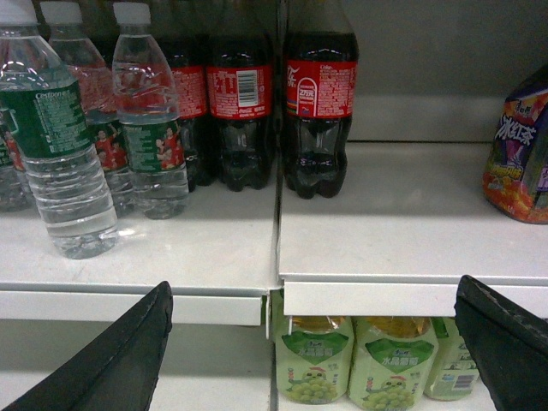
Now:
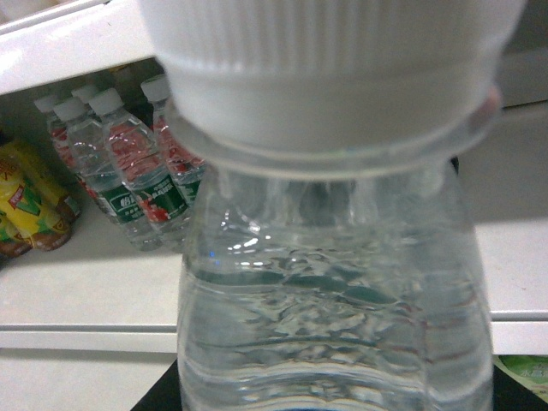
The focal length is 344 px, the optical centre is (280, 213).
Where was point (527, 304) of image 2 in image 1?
[391, 273]
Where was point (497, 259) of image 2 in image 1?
[371, 239]
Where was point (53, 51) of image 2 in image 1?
out of view
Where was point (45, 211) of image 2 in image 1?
out of view
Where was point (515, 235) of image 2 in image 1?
[387, 224]
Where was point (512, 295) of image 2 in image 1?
[380, 266]
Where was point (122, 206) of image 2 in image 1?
out of view
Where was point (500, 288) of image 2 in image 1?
[371, 260]
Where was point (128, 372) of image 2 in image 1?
out of view
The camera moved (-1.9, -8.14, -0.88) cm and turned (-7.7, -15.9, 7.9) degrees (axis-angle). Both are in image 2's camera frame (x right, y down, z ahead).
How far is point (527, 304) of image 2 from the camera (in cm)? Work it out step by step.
In image 1: (391, 273)
Lens distortion: small
Without the rotation = (391, 273) rotated by (7.7, 15.9, -7.9) degrees = (513, 206)
Parallax in y = 206 - 304 = -98 px
Pixels from centre = 206 - 213 = -7 px
Depth = (focal length * move down - pixels from centre * move ahead) / parallax = (344 * (-8.14) - (-7) * (-0.88)) / (-98) = (-2800.16 - 6.16) / (-98) = -2806.32 / (-98) = 28.6 cm
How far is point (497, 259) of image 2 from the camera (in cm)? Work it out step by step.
In image 1: (371, 239)
Lens distortion: small
Without the rotation = (371, 239) rotated by (7.7, 15.9, -7.9) degrees = (484, 171)
Parallax in y = 171 - 259 = -88 px
Pixels from centre = 171 - 213 = -42 px
Depth = (focal length * move down - pixels from centre * move ahead) / parallax = (344 * (-8.14) - (-42) * (-0.88)) / (-88) = (-2800.16 - 36.96) / (-88) = -2837.12 / (-88) = 32.2 cm
